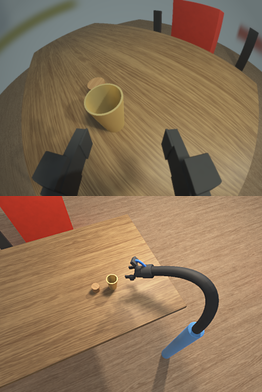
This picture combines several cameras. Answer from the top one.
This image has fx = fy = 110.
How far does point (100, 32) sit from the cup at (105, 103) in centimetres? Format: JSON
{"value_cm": 76.9}
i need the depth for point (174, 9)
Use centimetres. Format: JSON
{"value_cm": 93.3}
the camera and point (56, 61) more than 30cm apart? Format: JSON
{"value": true}
